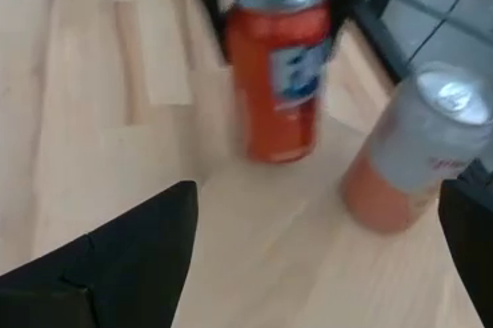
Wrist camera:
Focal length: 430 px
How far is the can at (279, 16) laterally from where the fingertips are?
Should be 1.3 cm to the left.

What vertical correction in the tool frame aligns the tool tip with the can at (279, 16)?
That's 2.5 cm up, gripper frame.

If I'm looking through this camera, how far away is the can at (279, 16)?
25.2 cm from the camera.

